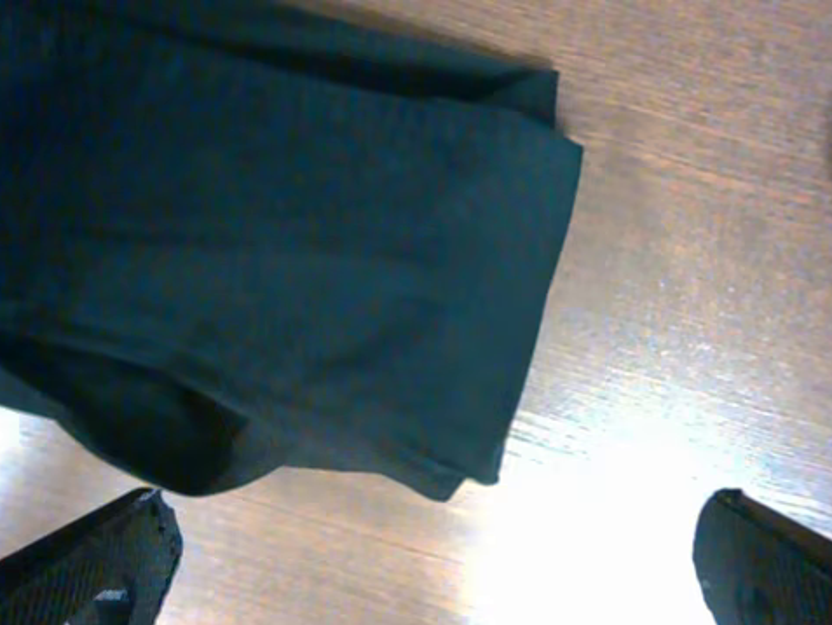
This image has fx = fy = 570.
To reach the dark garment @ (225, 198), the hand has to go left.
The remaining forward travel before the fingers are even with the dark garment @ (225, 198) is 9.2 inches.
